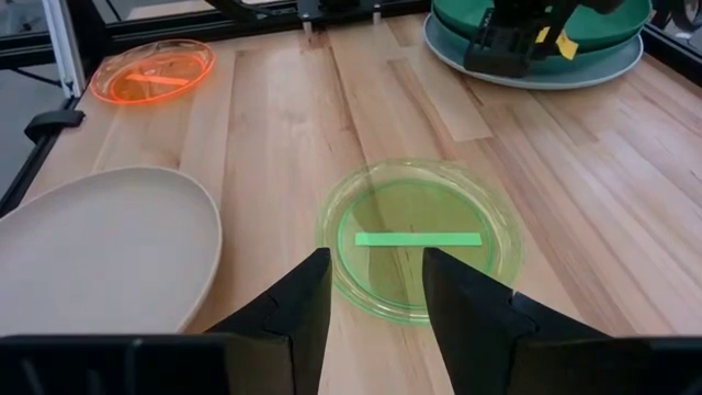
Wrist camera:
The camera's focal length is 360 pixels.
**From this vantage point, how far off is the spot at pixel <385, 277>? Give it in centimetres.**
26.0 centimetres

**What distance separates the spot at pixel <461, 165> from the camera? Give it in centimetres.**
32.9 centimetres

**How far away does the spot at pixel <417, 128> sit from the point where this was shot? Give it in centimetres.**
36.7 centimetres

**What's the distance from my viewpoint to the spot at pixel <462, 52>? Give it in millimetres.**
425 millimetres

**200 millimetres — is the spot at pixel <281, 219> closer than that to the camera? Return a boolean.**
false

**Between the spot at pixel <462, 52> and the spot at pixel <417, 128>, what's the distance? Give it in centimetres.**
13.6 centimetres

